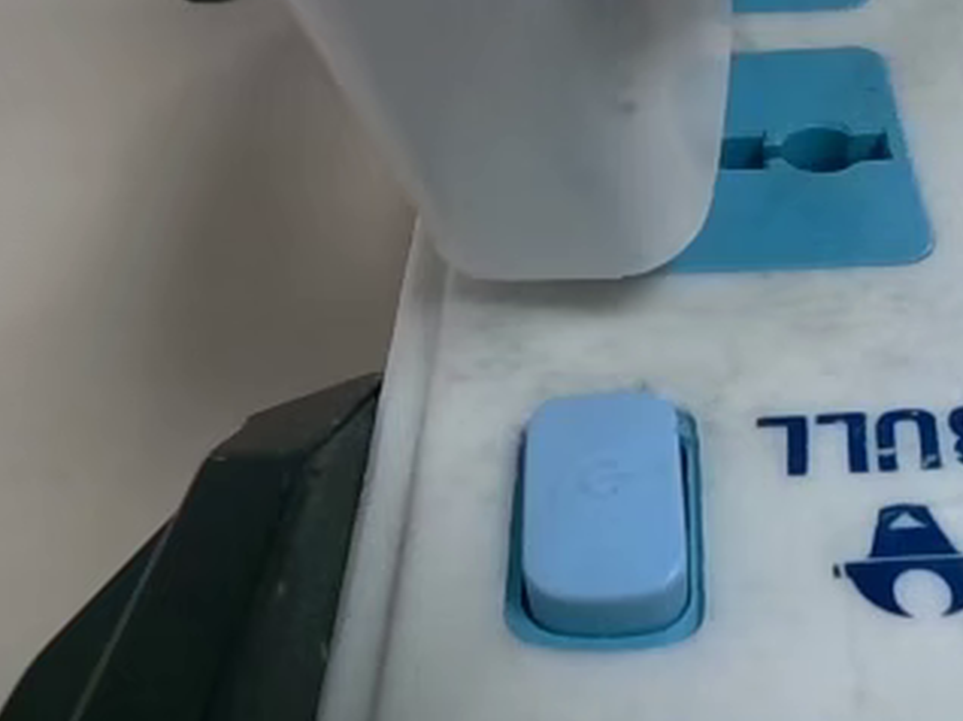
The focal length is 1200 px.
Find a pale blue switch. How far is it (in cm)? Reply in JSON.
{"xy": [607, 540], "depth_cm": 7.7}
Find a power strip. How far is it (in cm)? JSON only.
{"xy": [943, 704], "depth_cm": 7.0}
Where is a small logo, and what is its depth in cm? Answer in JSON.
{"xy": [910, 546], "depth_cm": 7.9}
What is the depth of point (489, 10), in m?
0.067
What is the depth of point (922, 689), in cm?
7.1
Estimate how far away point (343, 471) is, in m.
0.088
